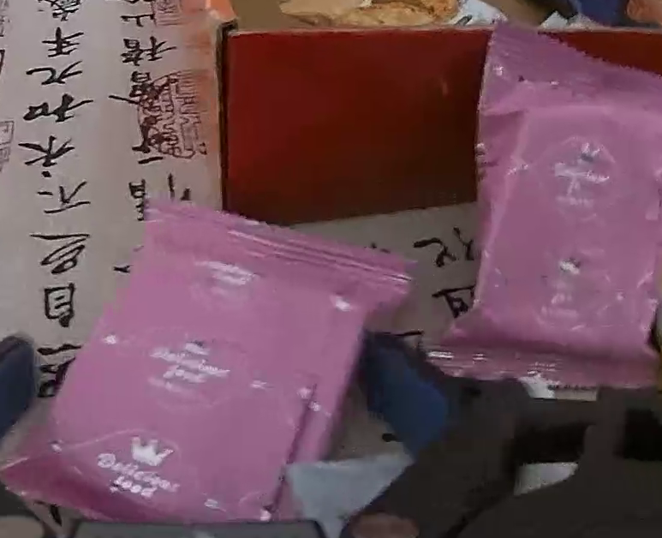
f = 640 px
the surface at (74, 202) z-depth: 7.4 inches
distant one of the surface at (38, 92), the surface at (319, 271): the surface at (38, 92)
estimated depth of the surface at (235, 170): 6.7 inches
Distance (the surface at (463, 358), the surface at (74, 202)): 5.0 inches
